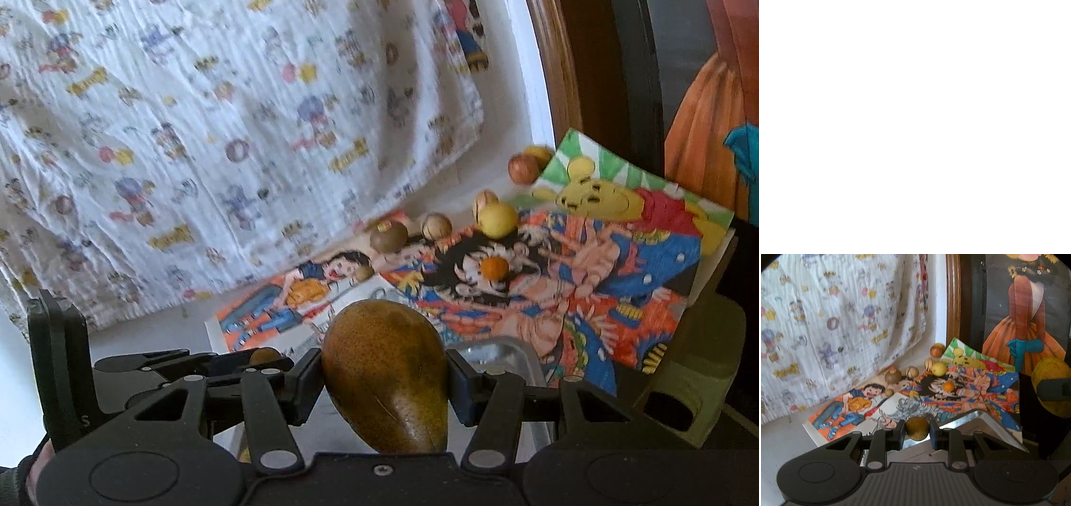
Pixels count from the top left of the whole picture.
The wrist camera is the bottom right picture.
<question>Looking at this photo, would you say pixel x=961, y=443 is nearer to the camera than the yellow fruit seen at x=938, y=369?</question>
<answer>yep</answer>
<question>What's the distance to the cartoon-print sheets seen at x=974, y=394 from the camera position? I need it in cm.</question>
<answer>44.4</answer>
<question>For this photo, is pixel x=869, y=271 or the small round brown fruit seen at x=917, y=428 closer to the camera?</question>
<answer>small round brown fruit seen at x=917, y=428</answer>
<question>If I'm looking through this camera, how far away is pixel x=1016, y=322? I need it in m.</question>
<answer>0.653</answer>
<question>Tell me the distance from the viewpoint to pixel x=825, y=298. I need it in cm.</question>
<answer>25.5</answer>
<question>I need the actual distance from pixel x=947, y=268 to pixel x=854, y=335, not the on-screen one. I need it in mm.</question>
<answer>607</answer>
